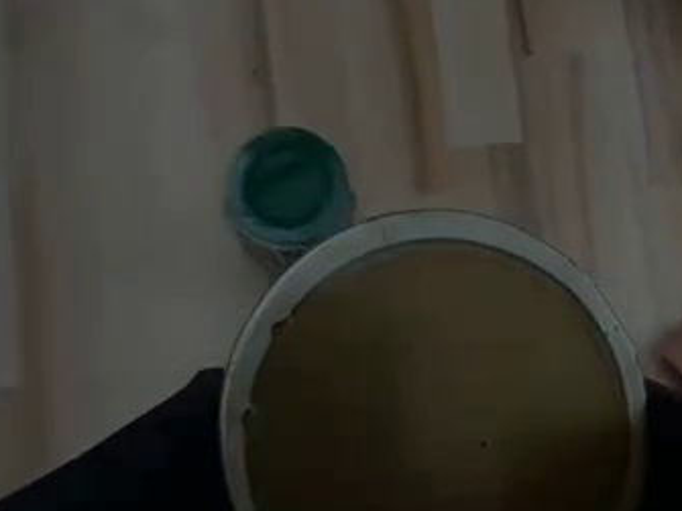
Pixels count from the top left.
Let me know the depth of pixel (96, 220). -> approximately 35.4 cm
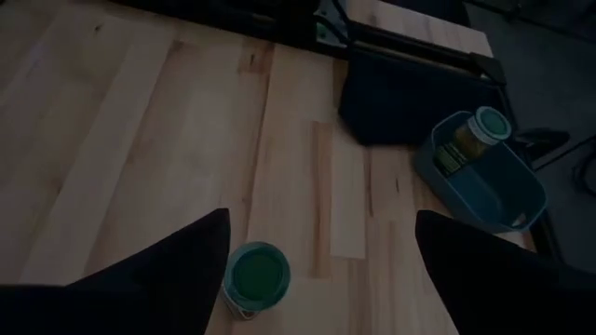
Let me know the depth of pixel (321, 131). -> approximately 41.0 cm
